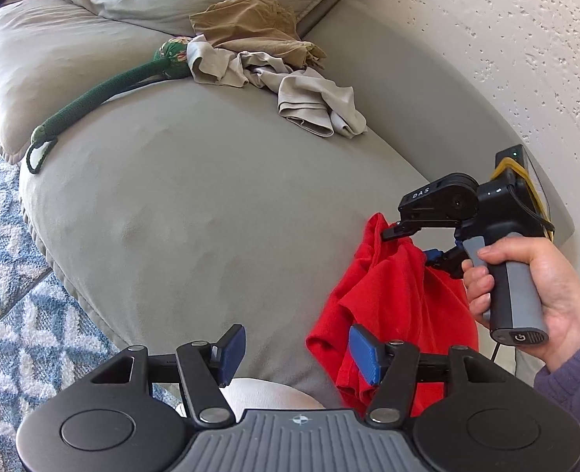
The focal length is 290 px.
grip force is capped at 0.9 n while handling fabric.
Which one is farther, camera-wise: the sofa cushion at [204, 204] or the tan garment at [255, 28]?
tan garment
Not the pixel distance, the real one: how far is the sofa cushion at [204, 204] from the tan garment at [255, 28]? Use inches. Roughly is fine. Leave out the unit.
19
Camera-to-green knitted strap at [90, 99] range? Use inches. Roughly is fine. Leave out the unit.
10
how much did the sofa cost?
can't tell from a photo
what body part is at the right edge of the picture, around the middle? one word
hand
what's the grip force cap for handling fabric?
the grip force is capped at 0.9 n.
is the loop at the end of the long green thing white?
no, it's black
